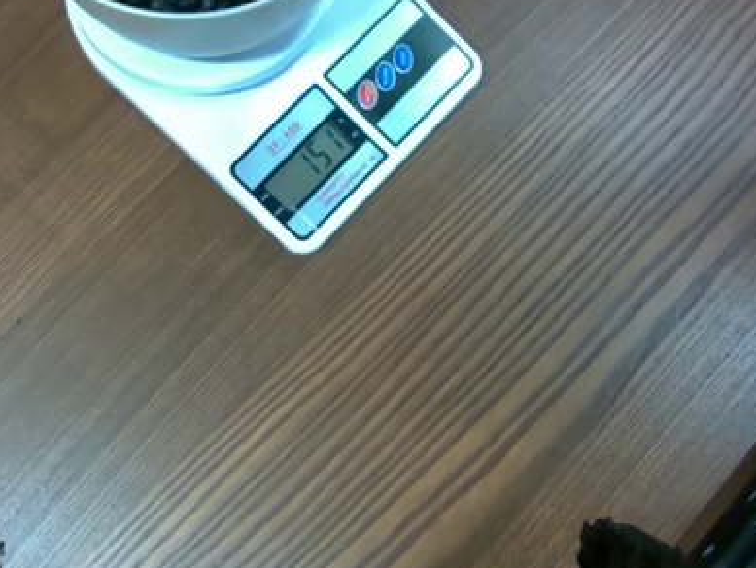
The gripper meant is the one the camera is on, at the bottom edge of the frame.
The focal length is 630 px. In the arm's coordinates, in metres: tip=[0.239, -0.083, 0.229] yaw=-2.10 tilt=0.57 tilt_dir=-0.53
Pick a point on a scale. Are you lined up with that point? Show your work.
Scale: at (300, 117)
Where the gripper would land: (303, 442)
Error right in the picture ≈ -0.003 m
Error up in the picture ≈ 0.170 m
Picture right, in the arm's axes = (cos(yaw), sin(yaw)) = (cos(-2.10), sin(-2.10)) = (-0.505, -0.863)
Picture up, in the arm's axes = (-sin(yaw), cos(yaw)) = (0.863, -0.505)
Move = error right × picture right + error up × picture up = -0.003 × (-0.505, -0.863) + 0.170 × (0.863, -0.505) = (0.148, -0.083) m
New position = tip + move = (0.239, -0.083) + (0.148, -0.083) = (0.387, -0.166) m
Distance to move = √(0.148² + (-0.083)²) = 0.170 m
Lined up (within 0.02 m)? 0.170 ≥ 0.02, so no
